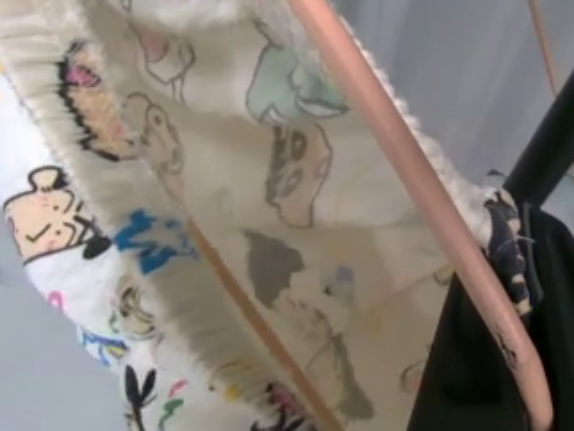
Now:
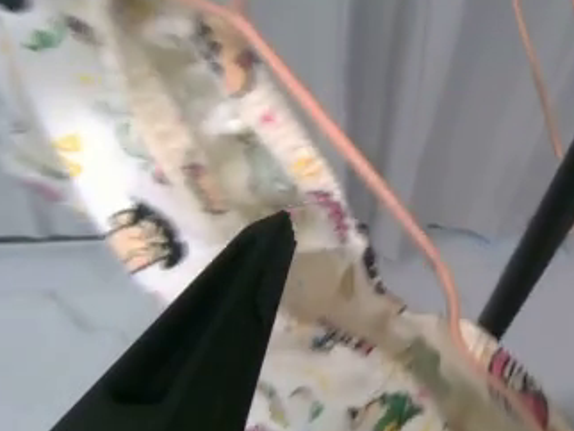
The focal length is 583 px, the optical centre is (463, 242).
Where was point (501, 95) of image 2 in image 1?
[468, 35]
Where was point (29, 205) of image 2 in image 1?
out of view
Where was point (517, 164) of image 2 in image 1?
[482, 113]
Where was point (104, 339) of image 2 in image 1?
[23, 291]
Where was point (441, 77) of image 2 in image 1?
[403, 11]
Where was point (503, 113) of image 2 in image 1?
[469, 55]
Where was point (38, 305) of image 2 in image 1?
out of view
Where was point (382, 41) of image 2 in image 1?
out of view
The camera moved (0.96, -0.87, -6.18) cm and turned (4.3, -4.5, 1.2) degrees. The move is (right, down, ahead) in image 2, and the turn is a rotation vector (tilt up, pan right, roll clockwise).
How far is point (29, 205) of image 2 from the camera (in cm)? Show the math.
In image 1: out of view, so can't triangulate
Estimated depth ≈ 111.2 cm
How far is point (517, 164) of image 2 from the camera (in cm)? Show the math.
In image 1: (482, 113)
Lens distortion: small
Corrected for the turn = (482, 113) rotated by (-4.3, 4.5, -1.2) degrees = (525, 157)
Disparity in x = 525 - 517 = 8 px, too small to triangulate
Estimated depth ≈ 123.4 cm
